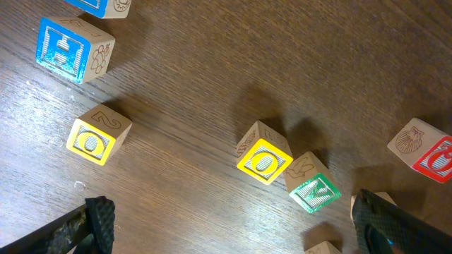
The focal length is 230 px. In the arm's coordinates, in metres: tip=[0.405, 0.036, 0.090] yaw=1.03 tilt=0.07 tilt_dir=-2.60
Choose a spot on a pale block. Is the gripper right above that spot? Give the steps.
Pale block: pixel (421, 144)
Spot straight below the gripper: (233, 119)
Offset right in the image ≈ 0.133 m
Offset up in the image ≈ -0.005 m
Image right, in the arm's axes = (cos(yaw), sin(yaw)) = (cos(1.03), sin(1.03)) = (0.515, 0.857)
Image up, in the arm's axes = (-sin(yaw), cos(yaw)) = (-0.857, 0.515)
Move = offset right · image right + offset up · image up = 0.133 · (0.515, 0.857) + (-0.005) · (-0.857, 0.515) = (0.073, 0.111) m
New position = tip + move = (0.405, 0.036) + (0.073, 0.111) = (0.478, 0.147) m
Distance to move = √(0.073² + 0.111²) = 0.133 m
Lined up (within 0.02 m)? 0.133 ≥ 0.02, so no
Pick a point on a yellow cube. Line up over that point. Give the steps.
Yellow cube: pixel (101, 128)
Spot straight below the gripper: (233, 119)
Offset right in the image ≈ -0.094 m
Offset up in the image ≈ 0.001 m
Image right, in the arm's axes = (cos(yaw), sin(yaw)) = (cos(1.03), sin(1.03)) = (0.515, 0.857)
Image up, in the arm's axes = (-sin(yaw), cos(yaw)) = (-0.857, 0.515)
Move = offset right · image right + offset up · image up = -0.094 · (0.515, 0.857) + 0.001 · (-0.857, 0.515) = (-0.049, -0.080) m
New position = tip + move = (0.405, 0.036) + (-0.049, -0.080) = (0.356, -0.044) m
Distance to move = √((-0.049)² + (-0.080)²) = 0.094 m
Lined up to begin with (within 0.02 m)? 0.094 ≥ 0.02, so no
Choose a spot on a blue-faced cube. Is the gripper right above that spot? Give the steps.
Blue-faced cube: pixel (97, 10)
Spot straight below the gripper: (233, 119)
Offset right in the image ≈ -0.076 m
Offset up in the image ≈ 0.077 m
Image right, in the arm's axes = (cos(yaw), sin(yaw)) = (cos(1.03), sin(1.03)) = (0.515, 0.857)
Image up, in the arm's axes = (-sin(yaw), cos(yaw)) = (-0.857, 0.515)
Move = offset right · image right + offset up · image up = -0.076 · (0.515, 0.857) + 0.077 · (-0.857, 0.515) = (-0.105, -0.025) m
New position = tip + move = (0.405, 0.036) + (-0.105, -0.025) = (0.300, 0.011) m
Distance to move = √((-0.105)² + (-0.025)²) = 0.108 m
Lined up (within 0.02 m)? 0.108 ≥ 0.02, so no
